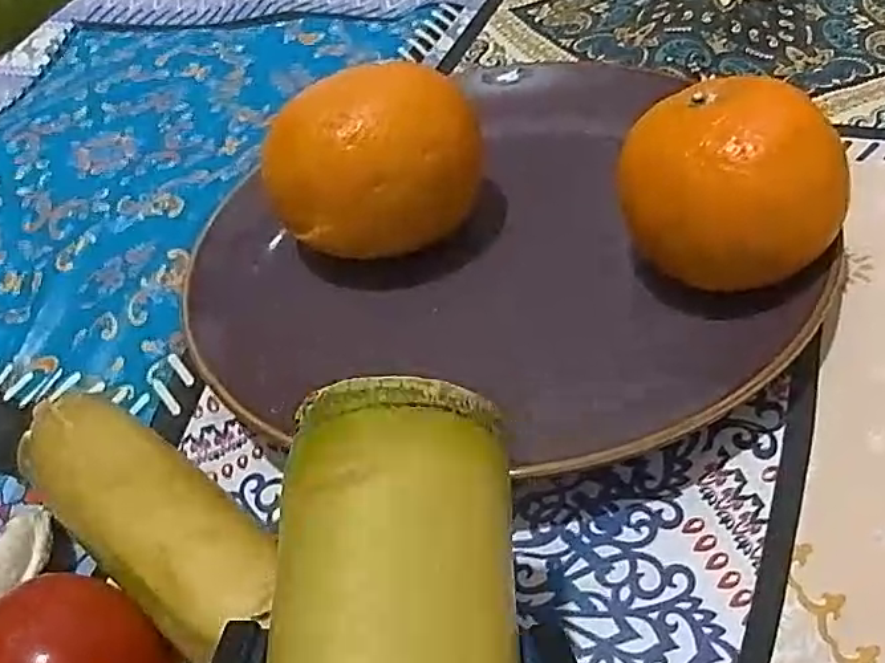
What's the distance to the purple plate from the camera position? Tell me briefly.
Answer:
It's 226 millimeters away.
